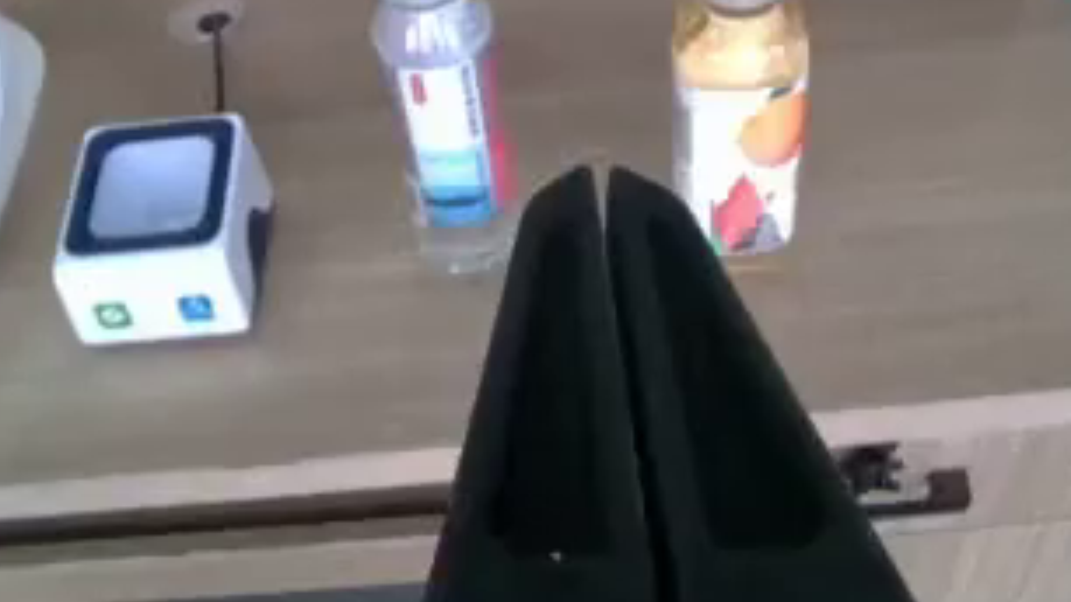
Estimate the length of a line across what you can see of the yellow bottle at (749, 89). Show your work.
Physical size ≈ 6.4 cm
Opposite edges: (673, 89), (806, 89)
Apparent size = 806 − 673 = 133 px
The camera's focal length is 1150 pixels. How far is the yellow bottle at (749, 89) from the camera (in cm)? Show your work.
Distance from the camera = focal length × physical size / apparent size = 1150 × 6.4 / 133 = 55.3 cm
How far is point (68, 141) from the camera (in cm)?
76.4
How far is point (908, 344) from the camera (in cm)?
58.3
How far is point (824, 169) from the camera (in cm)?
67.2
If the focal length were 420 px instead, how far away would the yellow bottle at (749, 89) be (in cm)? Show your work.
Distance from the camera = focal length × physical size / apparent size = 420 × 6.4 / 133 = 20.2 cm
